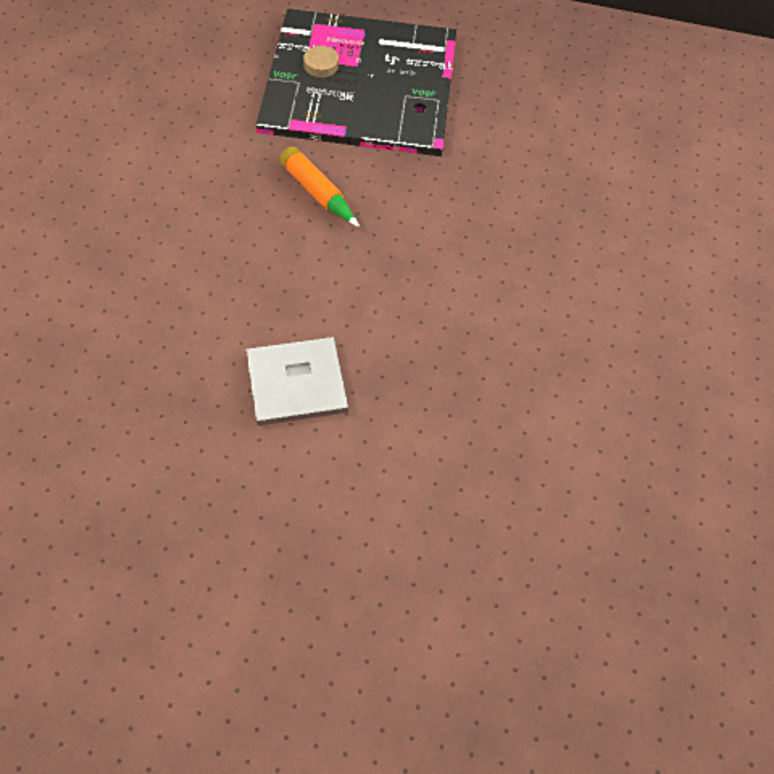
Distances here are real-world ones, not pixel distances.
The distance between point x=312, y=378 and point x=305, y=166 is 18.1 centimeters.
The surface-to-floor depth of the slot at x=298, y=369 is 0.5 centimeters.
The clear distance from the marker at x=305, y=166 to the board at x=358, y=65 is 2.2 centimeters.
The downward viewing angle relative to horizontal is 61 deg.
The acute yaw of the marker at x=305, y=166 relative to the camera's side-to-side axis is 50 deg.
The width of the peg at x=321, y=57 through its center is 2.9 centimeters.
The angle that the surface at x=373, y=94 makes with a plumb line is 90 deg.
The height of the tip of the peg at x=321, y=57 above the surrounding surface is 0.8 centimeters.
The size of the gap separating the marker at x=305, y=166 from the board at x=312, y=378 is 9.8 centimeters.
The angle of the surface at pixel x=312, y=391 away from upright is 90 deg.
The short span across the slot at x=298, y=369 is 0.9 centimeters.
